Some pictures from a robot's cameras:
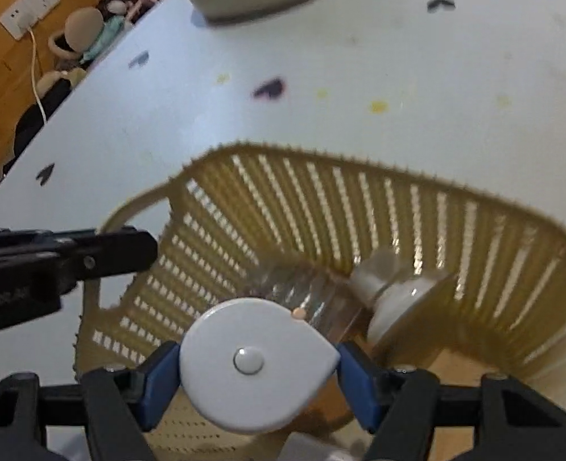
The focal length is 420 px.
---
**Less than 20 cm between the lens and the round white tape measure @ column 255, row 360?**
yep

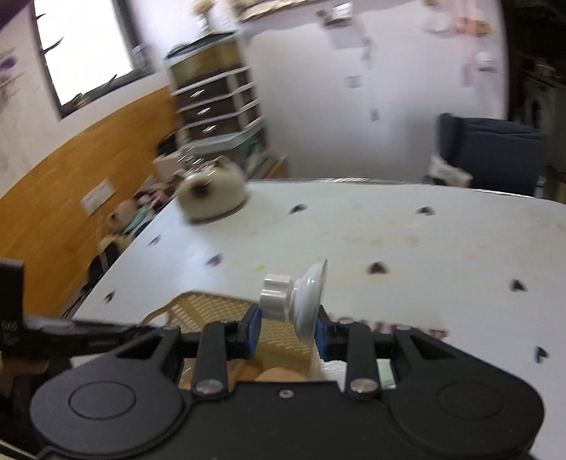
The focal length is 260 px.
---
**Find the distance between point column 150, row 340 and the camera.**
8 cm

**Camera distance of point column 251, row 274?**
43 cm

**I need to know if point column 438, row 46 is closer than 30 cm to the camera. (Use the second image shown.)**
nope

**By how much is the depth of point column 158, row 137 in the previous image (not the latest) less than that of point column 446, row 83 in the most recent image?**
39 cm

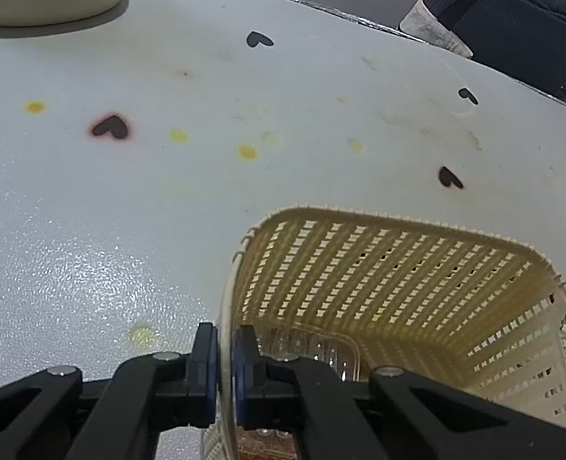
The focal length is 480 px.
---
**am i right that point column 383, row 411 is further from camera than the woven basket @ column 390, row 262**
nope

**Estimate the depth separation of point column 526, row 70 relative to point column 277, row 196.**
48 cm

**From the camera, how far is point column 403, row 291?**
25 cm

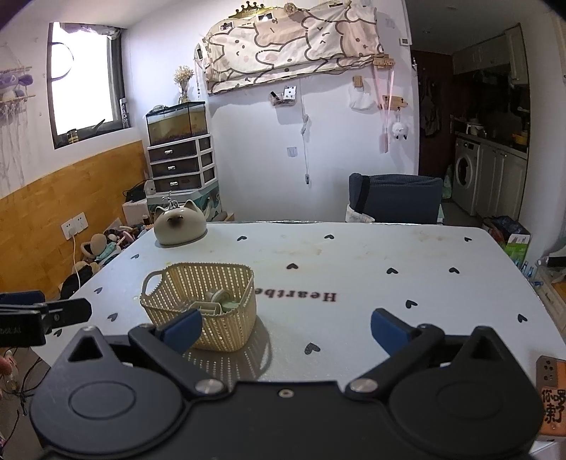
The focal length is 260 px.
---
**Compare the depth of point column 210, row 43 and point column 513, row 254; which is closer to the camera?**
point column 210, row 43

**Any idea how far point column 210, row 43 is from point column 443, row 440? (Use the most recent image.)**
164 cm

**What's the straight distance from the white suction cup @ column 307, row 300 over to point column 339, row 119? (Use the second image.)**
115 cm

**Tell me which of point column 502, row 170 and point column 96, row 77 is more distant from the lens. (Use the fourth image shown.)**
point column 502, row 170

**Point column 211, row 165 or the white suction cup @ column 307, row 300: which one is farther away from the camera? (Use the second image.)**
point column 211, row 165

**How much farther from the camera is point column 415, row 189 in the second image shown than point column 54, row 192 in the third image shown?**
22 cm

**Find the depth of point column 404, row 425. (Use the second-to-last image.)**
8 cm

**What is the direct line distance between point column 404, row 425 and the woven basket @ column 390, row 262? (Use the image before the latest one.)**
15 cm

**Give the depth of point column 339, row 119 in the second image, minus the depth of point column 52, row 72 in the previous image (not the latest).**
75 cm

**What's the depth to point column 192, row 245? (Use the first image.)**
21 cm

